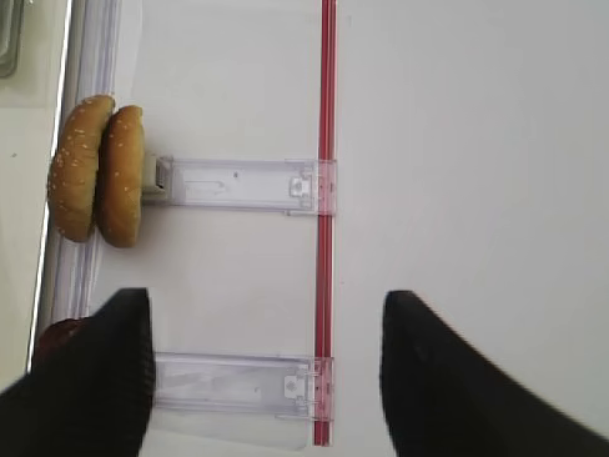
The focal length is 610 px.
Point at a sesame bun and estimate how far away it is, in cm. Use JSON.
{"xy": [74, 165], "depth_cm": 33.8}
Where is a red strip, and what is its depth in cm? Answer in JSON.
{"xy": [323, 315], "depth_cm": 40.4}
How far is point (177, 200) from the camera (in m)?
0.42
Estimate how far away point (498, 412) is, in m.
0.08
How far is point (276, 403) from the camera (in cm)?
39.3
